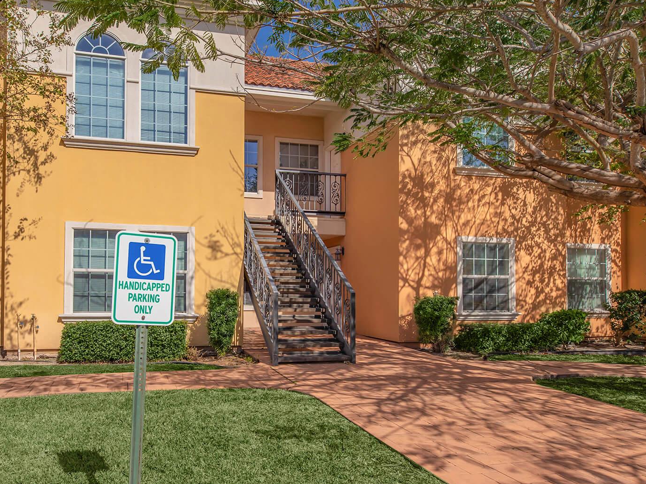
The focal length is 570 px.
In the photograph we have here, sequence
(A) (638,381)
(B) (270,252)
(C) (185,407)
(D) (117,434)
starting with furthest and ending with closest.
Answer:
1. (B) (270,252)
2. (A) (638,381)
3. (C) (185,407)
4. (D) (117,434)

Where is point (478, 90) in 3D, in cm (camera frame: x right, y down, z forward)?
(171, -169, 680)

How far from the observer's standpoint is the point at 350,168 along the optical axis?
15.7 m

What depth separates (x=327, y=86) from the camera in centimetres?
761

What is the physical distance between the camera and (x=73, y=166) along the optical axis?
10.3 m

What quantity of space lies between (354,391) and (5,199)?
7.12 meters

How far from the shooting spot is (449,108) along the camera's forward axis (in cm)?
757

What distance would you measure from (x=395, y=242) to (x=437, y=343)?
241cm

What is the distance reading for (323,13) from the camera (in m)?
6.07

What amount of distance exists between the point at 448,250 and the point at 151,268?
36.5 feet

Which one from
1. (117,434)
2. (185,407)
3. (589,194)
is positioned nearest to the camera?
(117,434)

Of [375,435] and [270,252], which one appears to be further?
[270,252]

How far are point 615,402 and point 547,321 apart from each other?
5.61 metres

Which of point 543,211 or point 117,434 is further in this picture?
point 543,211

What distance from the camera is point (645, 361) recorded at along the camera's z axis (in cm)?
1213

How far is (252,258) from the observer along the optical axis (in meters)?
11.8

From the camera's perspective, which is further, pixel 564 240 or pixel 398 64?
pixel 564 240

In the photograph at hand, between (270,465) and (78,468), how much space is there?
1.56m

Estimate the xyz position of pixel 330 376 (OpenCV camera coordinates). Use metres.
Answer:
(0.09, 2.09, 8.75)

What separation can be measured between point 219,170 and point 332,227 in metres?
4.89

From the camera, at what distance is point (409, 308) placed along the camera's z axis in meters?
13.0

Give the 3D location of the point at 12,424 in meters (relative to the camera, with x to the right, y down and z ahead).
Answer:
(-3.18, 1.87, 5.39)

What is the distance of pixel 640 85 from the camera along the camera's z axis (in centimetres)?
678
